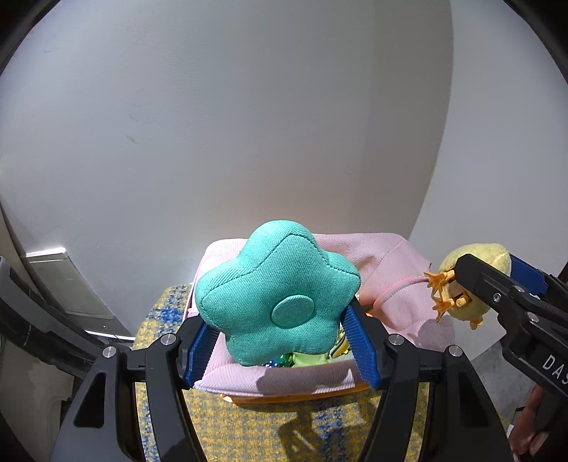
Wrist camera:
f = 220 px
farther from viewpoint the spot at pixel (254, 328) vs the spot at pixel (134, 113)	The spot at pixel (134, 113)
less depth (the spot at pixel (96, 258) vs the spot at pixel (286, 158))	The spot at pixel (286, 158)
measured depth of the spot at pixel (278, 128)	30 centimetres
